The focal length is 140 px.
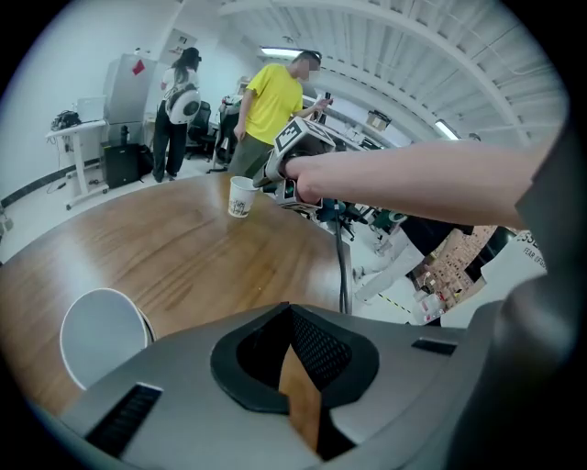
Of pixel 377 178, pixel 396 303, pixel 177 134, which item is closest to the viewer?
pixel 377 178

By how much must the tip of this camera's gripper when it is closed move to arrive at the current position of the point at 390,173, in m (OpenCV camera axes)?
(0.103, -0.117, 0.017)

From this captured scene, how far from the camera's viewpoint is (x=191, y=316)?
14.5cm

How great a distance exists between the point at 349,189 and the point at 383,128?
293.4 centimetres

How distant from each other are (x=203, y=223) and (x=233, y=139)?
1897 millimetres

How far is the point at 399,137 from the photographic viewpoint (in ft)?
8.220

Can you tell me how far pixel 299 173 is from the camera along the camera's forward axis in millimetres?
206

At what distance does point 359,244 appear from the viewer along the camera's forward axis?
2.381 metres

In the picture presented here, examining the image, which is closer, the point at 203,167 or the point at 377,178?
the point at 377,178

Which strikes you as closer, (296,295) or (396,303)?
(296,295)

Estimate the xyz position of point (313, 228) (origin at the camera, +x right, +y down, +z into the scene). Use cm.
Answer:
(8.0, -1.3, 47.9)

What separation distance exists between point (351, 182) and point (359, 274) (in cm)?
181.6

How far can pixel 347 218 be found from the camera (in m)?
2.375

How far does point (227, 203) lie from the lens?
37.2 centimetres

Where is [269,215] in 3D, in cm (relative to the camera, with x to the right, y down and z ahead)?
(-6.5, -5.1, 41.9)

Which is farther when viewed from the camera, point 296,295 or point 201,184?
point 201,184

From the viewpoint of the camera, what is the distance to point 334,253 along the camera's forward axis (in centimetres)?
41.0

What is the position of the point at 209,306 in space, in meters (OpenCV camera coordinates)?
(-0.115, 0.107, 0.167)

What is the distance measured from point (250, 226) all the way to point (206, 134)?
3.360 meters

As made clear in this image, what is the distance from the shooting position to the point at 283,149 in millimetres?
204

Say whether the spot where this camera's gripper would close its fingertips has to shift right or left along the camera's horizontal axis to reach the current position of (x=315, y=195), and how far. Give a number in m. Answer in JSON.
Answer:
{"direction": "right", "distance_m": 0.029}

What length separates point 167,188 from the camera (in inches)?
11.80

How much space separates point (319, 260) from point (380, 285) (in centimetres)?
125.4

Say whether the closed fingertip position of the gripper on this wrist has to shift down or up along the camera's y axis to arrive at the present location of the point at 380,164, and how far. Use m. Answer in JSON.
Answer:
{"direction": "up", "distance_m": 0.130}

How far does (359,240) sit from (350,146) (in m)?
1.825

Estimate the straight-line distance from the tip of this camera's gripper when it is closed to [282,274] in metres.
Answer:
0.167

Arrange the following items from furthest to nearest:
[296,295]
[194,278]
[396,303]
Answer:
[396,303] → [296,295] → [194,278]
